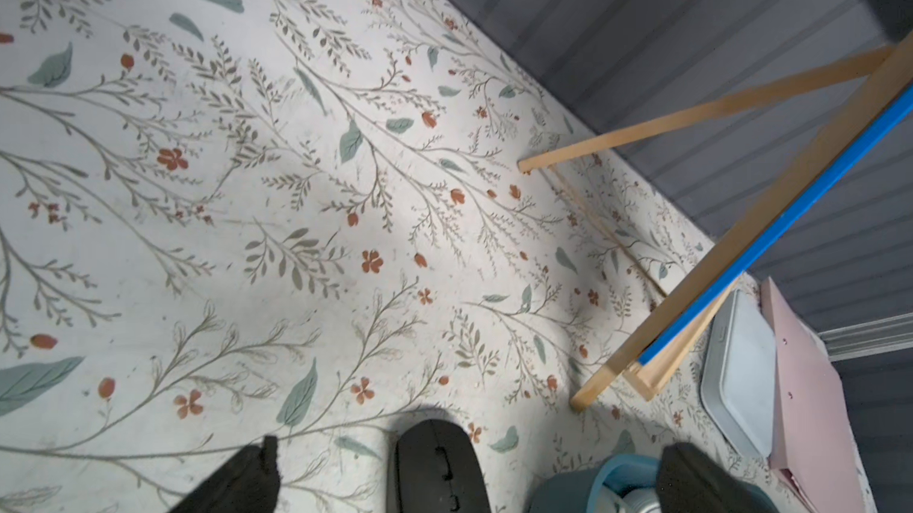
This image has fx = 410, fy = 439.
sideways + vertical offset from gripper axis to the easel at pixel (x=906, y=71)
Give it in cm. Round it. It's 18 cm to the right and 7 cm up in the gripper's frame.
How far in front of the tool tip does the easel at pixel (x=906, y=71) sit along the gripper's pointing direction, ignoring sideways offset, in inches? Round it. About 4 in.
